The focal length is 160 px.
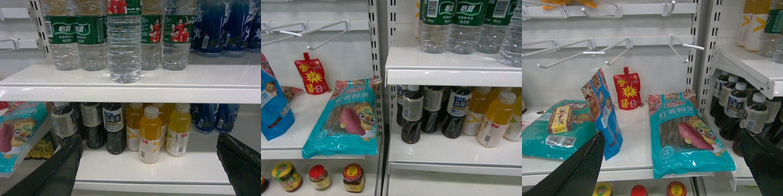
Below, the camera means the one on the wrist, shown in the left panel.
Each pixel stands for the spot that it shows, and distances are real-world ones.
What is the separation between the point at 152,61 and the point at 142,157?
0.295m

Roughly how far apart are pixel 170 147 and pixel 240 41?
0.382m

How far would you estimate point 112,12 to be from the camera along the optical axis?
25.5 centimetres

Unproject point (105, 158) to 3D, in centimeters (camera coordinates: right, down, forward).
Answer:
(-9.3, 18.7, 53.2)

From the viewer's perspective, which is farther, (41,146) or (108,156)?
(41,146)

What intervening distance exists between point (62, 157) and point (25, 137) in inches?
20.58

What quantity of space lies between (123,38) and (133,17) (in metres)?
0.036

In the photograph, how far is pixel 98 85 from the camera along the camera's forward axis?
0.317 meters

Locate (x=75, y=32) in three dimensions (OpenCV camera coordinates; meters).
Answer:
(-0.127, -0.153, 0.353)

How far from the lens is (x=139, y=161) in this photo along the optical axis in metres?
0.521

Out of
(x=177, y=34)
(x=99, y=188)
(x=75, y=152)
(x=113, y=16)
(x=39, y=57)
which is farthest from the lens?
(x=39, y=57)

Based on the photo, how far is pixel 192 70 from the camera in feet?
1.270

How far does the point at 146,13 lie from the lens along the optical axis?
0.327 m

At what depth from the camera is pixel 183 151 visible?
524 millimetres

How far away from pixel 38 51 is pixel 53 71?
33.3cm

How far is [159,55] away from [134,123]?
0.708 feet

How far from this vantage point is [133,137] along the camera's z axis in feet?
1.710

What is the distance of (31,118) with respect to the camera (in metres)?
0.560

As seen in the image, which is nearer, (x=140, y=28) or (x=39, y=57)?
(x=140, y=28)

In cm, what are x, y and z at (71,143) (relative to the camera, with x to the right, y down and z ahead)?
(-3.4, 2.3, 8.9)

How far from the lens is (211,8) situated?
449 mm

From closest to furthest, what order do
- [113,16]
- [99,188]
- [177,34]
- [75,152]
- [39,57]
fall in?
[75,152] < [113,16] < [177,34] < [99,188] < [39,57]

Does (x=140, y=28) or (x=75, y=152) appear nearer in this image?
(x=75, y=152)
